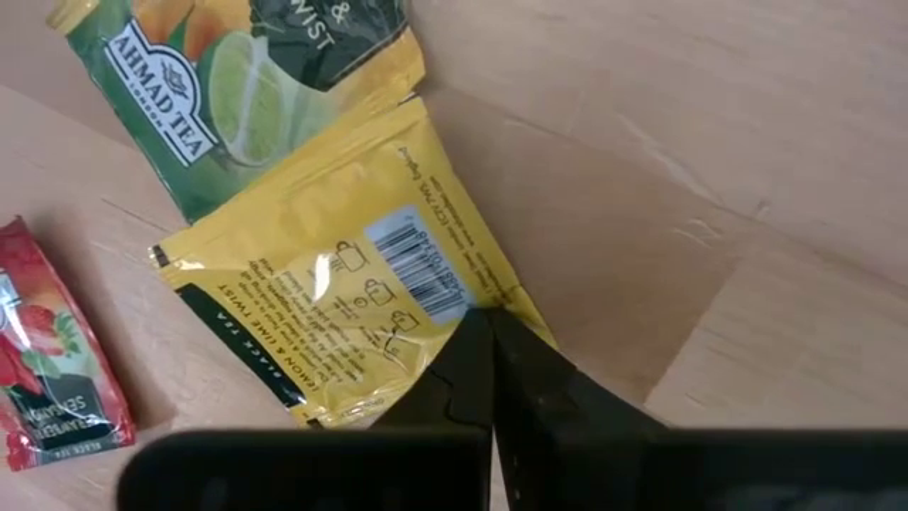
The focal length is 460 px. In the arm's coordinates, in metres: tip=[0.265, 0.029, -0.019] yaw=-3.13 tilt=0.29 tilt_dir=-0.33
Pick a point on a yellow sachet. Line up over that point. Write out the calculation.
Yellow sachet: pixel (332, 271)
Going straight down, the gripper lands at: (496, 331)
Gap right in the image: about -0.035 m
Gap up in the image: about 0.015 m
Image right, in the arm's axes = (cos(yaw), sin(yaw)) = (cos(-3.13), sin(-3.13)) = (-1.000, -0.012)
Image up, in the arm's axes = (-sin(yaw), cos(yaw)) = (0.012, -1.000)
Move = gap right * image right + gap up * image up = -0.035 * (-1.000, -0.012) + 0.015 * (0.012, -1.000) = (0.035, -0.015) m
Goal = tip + move = (0.265, 0.029) + (0.035, -0.015) = (0.300, 0.014) m
Length of the move = sqrt(0.035^2 + (-0.015)^2) = 0.038 m
Lined up already (within 0.02 m)? 0.038 >= 0.02, so no
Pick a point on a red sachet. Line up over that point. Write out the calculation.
Red sachet: pixel (64, 412)
Going straight down, the gripper lands at: (496, 331)
Gap right in the image: about -0.140 m
Gap up in the image: about -0.042 m
Image right, in the arm's axes = (cos(yaw), sin(yaw)) = (cos(-3.13), sin(-3.13)) = (-1.000, -0.012)
Image up, in the arm's axes = (-sin(yaw), cos(yaw)) = (0.012, -1.000)
Move = gap right * image right + gap up * image up = -0.140 * (-1.000, -0.012) + (-0.042) * (0.012, -1.000) = (0.139, 0.044) m
Goal = tip + move = (0.265, 0.029) + (0.139, 0.044) = (0.404, 0.073) m
Length of the move = sqrt(0.139^2 + 0.044^2) = 0.146 m
Lined up already (within 0.02 m)? 0.146 >= 0.02, so no
